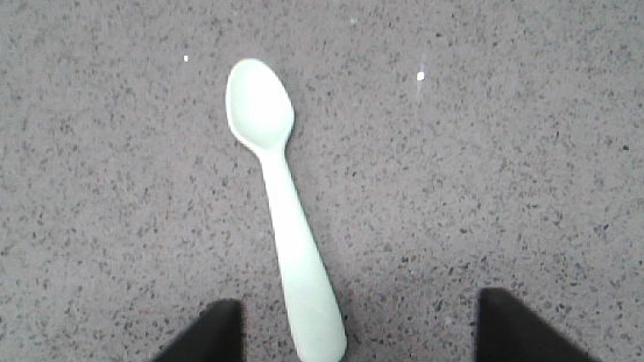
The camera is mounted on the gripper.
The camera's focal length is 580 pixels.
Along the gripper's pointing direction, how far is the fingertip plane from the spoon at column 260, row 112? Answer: 19.0cm
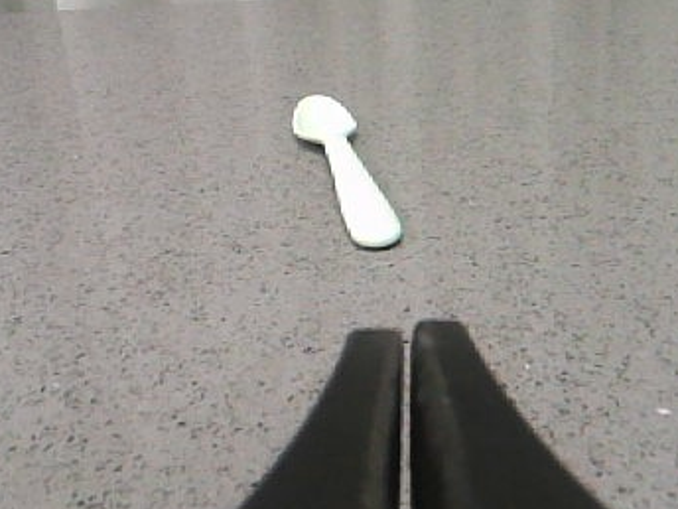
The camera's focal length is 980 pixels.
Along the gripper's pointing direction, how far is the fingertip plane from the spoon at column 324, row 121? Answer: 37.1cm
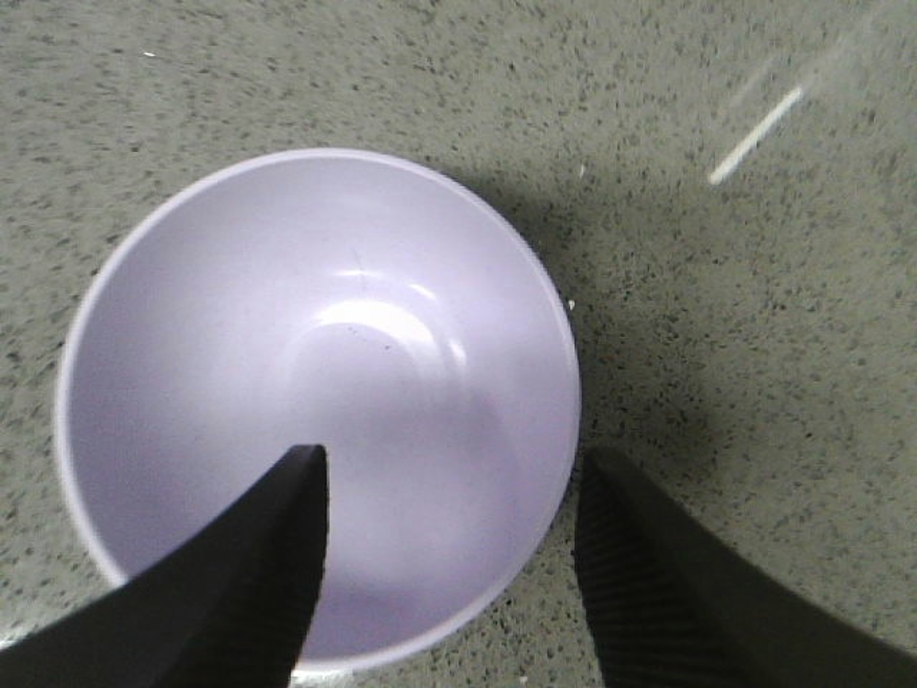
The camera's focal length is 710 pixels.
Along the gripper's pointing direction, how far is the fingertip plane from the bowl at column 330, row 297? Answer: 12.2cm
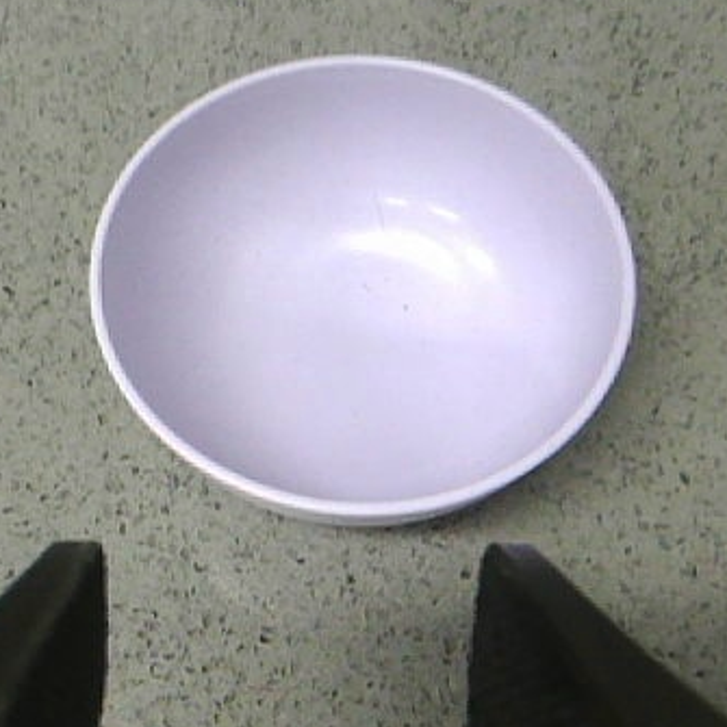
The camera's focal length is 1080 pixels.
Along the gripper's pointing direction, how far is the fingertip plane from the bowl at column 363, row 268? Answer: 20.3cm
